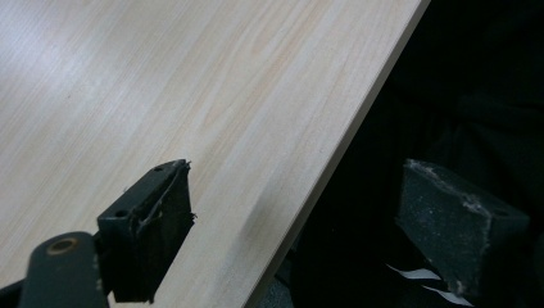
(1) When you look at this photo, can you tell me which of the two, the point at (341, 122) or the point at (190, 67), is positioned farther away from the camera that took it?
Solution: point at (190, 67)
(2) How far apart are the point at (190, 67) and the point at (121, 51) in real space, point to point (centimetres)? Leave out the unit.
Solution: 6.5
(3) how far away is the point at (213, 125) from the point at (119, 290)
Give it in centimetres. Leave out the unit.
Solution: 9.3
